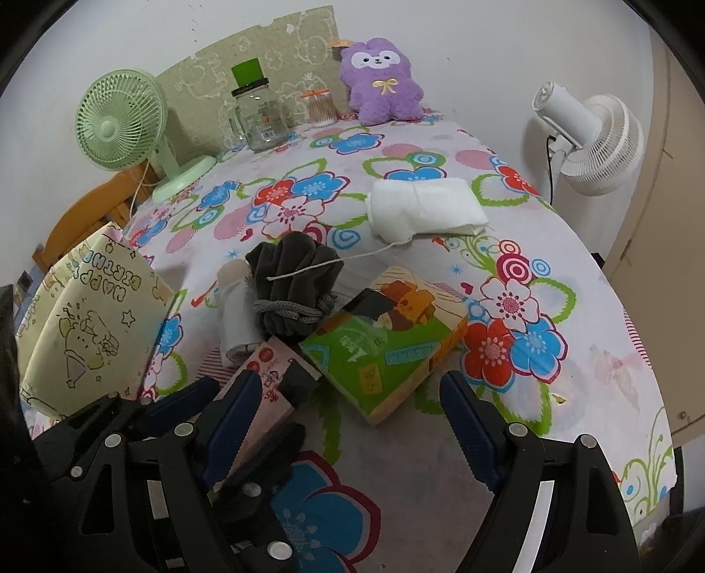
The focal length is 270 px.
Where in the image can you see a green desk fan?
[123, 128]

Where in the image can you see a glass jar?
(260, 118)

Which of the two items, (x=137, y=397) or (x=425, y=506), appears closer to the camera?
(x=425, y=506)

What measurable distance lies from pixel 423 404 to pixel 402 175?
0.763ft

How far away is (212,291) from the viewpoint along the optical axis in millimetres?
213

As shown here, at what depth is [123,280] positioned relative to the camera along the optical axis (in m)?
0.16

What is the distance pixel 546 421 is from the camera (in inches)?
3.98

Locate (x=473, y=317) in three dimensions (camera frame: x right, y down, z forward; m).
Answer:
(0.072, 0.009, 0.147)

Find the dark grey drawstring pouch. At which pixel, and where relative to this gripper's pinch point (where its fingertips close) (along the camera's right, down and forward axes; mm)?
[290,282], offset (-33, -47, 14)

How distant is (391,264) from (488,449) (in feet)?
0.46

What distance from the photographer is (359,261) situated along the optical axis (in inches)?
7.68

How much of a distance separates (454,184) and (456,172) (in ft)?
0.24

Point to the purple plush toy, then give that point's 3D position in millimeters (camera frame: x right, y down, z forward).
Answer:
(383, 83), at (58, -380, 358)

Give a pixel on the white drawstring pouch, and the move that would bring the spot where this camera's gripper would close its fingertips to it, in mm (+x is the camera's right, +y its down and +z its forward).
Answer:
(422, 206), offset (50, -104, 50)

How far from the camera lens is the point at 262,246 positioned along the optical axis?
15.0cm

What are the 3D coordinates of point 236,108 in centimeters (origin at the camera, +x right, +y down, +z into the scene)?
(-20.7, -35.5, 37.1)

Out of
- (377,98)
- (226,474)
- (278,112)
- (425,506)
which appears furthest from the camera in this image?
(278,112)

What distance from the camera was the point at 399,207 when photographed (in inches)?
7.11

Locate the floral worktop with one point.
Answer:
(594, 318)

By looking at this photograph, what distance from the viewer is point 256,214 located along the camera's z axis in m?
0.28

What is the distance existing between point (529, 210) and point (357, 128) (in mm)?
343

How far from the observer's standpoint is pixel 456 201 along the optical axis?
0.18 metres

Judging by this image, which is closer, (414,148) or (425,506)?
(425,506)
